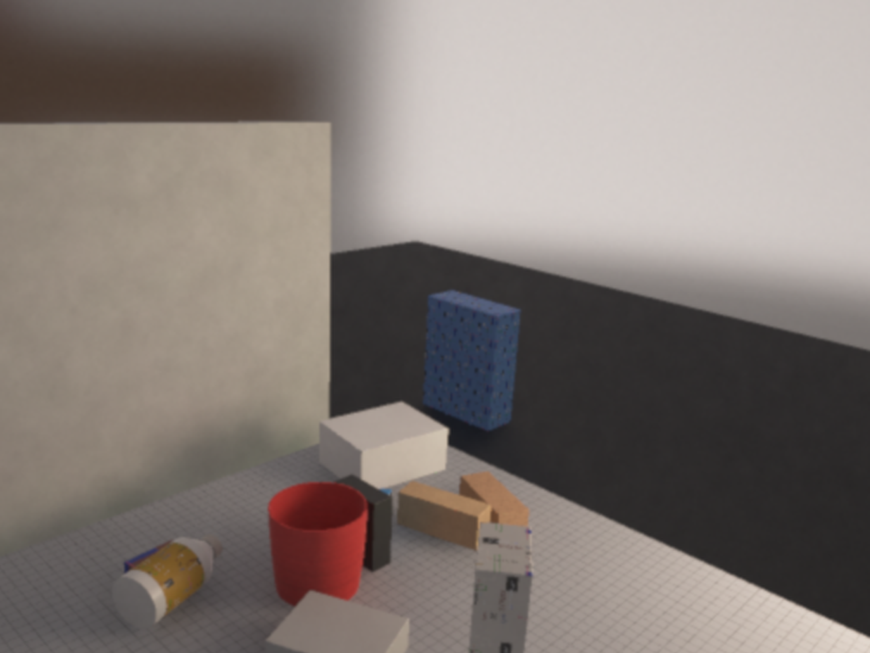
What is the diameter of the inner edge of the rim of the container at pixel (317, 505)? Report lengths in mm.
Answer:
111
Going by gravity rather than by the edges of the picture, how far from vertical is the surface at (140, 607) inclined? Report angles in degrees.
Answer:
0
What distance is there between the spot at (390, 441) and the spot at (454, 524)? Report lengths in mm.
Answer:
188
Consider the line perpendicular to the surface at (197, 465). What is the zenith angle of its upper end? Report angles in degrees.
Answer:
90
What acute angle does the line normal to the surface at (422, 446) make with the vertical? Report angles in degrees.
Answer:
89
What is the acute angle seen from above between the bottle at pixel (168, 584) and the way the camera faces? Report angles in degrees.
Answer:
24
